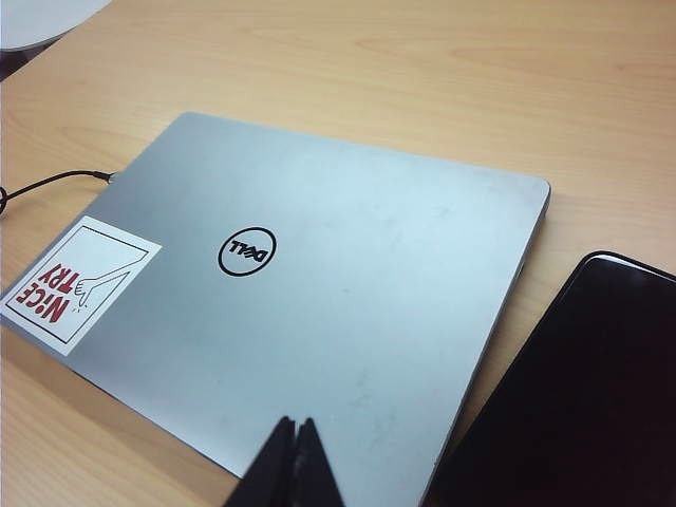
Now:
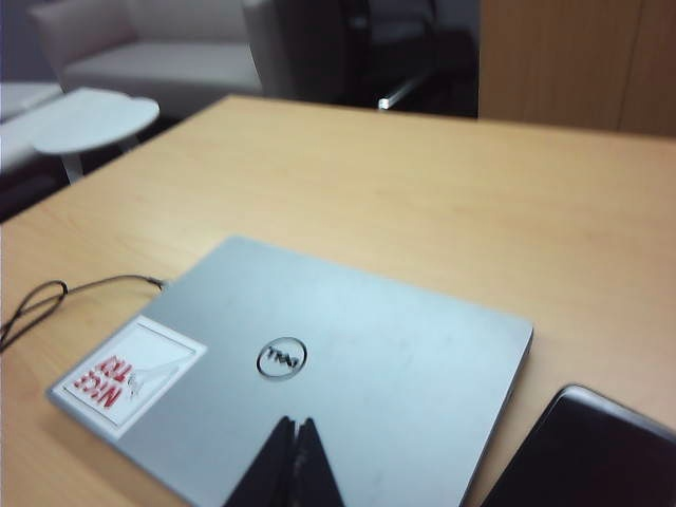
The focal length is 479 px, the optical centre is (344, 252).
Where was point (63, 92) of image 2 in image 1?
out of view
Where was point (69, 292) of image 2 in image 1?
[10, 196]
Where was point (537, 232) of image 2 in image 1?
[554, 71]
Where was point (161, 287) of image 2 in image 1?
[109, 182]
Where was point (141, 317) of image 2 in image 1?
[86, 218]
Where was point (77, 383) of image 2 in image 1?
[21, 299]
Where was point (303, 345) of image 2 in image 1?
[272, 235]
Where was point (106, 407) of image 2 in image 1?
[51, 322]
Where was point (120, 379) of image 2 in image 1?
[67, 290]
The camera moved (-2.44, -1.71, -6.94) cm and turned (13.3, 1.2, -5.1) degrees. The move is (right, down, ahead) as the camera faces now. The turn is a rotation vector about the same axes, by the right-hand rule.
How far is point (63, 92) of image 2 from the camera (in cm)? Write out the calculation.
Same point in image 1: out of view, so can't triangulate
Depth by eye ≈ 304.6 cm
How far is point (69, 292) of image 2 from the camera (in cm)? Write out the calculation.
Same point in image 1: (10, 196)
Lens distortion: small
With the camera's turn undone = (10, 196) rotated by (-13.3, -1.2, 5.1) degrees = (-1, 277)
Shift in x = -1 - 69 = -70 px
Pixels from centre = -1 - 344 = -345 px
Depth = (focal length × move right - pixels from centre × move ahead) / shift = (479 × (-2.44) - (-345) × (-6.94)) / (-70) = (-1168.76 - 2394.3) / (-70) = -3563.06 / (-70) = 50.9 cm
